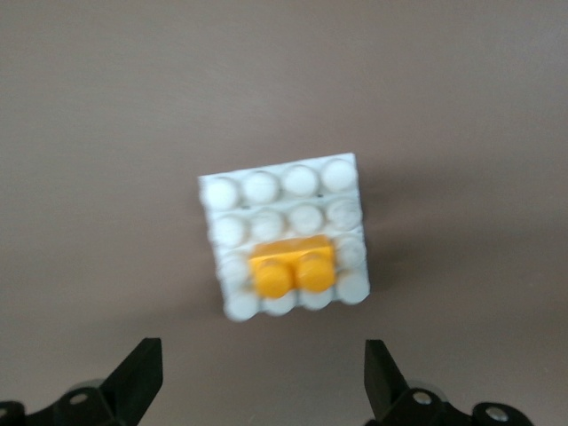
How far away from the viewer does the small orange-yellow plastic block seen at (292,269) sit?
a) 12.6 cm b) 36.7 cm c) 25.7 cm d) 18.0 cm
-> c
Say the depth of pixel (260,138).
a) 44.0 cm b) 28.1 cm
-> b
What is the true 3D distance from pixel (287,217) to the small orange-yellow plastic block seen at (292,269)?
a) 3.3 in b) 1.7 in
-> b
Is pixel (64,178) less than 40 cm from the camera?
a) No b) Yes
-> b
